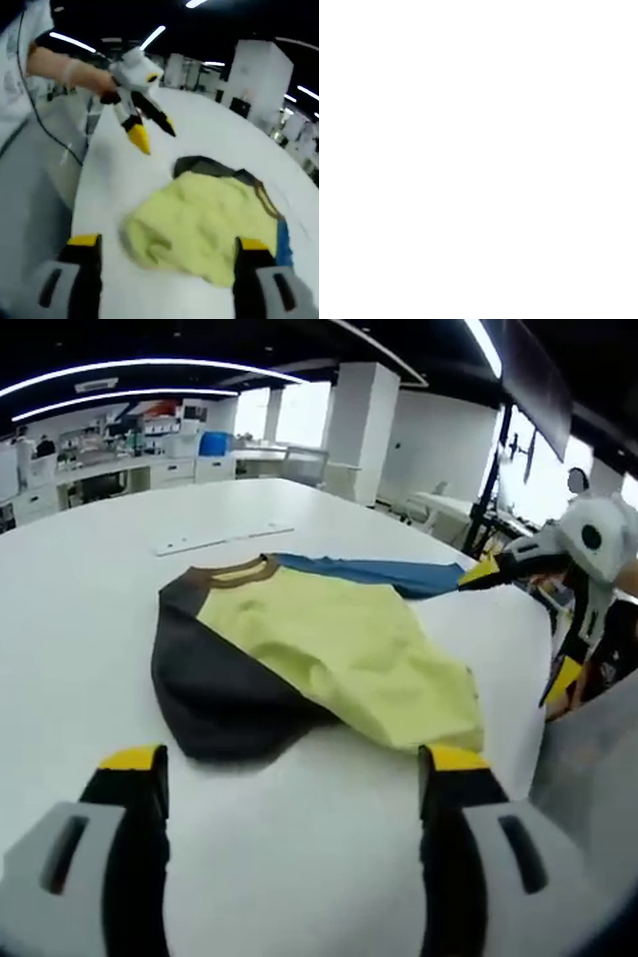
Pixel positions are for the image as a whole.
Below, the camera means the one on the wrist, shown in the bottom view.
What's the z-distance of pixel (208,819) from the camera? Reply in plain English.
About 14.3 centimeters.
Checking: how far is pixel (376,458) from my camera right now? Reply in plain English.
Pixel (376,458) sits about 389.8 centimeters away.
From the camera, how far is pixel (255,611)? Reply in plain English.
30.3 centimeters.
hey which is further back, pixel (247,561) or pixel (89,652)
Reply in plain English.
My answer is pixel (247,561).
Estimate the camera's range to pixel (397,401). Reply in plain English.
About 377.5 centimeters from the camera.
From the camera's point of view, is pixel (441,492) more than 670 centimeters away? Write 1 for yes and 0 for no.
0
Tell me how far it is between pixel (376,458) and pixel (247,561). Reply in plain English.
463.4 centimeters
